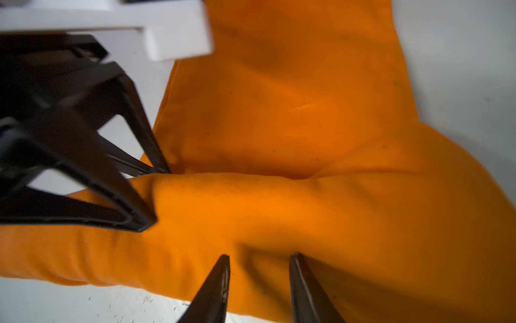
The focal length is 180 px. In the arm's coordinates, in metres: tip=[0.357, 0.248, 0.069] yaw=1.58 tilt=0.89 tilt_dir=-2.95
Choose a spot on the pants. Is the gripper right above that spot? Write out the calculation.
Pants: pixel (259, 279)
Where the gripper would land: (262, 261)
Error right in the image ≈ -0.001 m
Error up in the image ≈ -0.008 m
Image right, in the arm's axes = (cos(yaw), sin(yaw)) = (cos(1.58), sin(1.58)) = (-0.009, 1.000)
Image up, in the arm's axes = (-sin(yaw), cos(yaw)) = (-1.000, -0.009)
Move = error right × image right + error up × image up = -0.001 × (-0.009, 1.000) + (-0.008) × (-1.000, -0.009) = (0.008, -0.001) m
Goal = tip + move = (0.357, 0.248) + (0.008, -0.001) = (0.365, 0.247) m
Length of the move = √(0.008² + (-0.001)²) = 0.008 m
Lined up (within 0.02 m)? 0.008 < 0.02, so yes
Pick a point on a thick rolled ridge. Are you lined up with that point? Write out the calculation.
Thick rolled ridge: pixel (279, 207)
Where the gripper would land: (262, 261)
Error right in the image ≈ 0.012 m
Error up in the image ≈ 0.027 m
Image right, in the arm's axes = (cos(yaw), sin(yaw)) = (cos(1.58), sin(1.58)) = (-0.009, 1.000)
Image up, in the arm's axes = (-sin(yaw), cos(yaw)) = (-1.000, -0.009)
Move = error right × image right + error up × image up = 0.012 × (-0.009, 1.000) + 0.027 × (-1.000, -0.009) = (-0.027, 0.012) m
Goal = tip + move = (0.357, 0.248) + (-0.027, 0.012) = (0.330, 0.260) m
Length of the move = √((-0.027)² + 0.012²) = 0.030 m
Lined up (within 0.02 m)? 0.030 ≥ 0.02, so no
